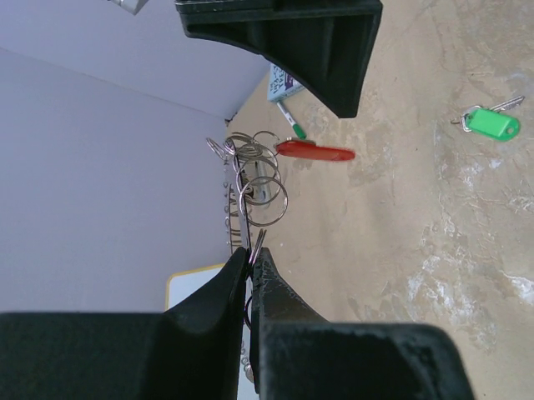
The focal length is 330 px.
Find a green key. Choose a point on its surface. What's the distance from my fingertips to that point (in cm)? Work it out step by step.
Where the fingertips would meet: pixel (253, 257), depth ~ 14.8 cm
Green key: pixel (496, 125), depth ~ 29.7 cm
Forward = object depth - fingertip depth = 29.7 - 14.8 = 14.9 cm
Right of the fingertips ~ 21.7 cm
Down from the fingertips ~ -9.7 cm
Distance = sqrt(forward**2 + right**2 + down**2) = sqrt(14.9**2 + 21.7**2 + (-9.7)**2) = 28.1 cm
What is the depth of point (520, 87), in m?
0.290
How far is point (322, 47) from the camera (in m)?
0.182
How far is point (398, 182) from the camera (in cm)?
38.6
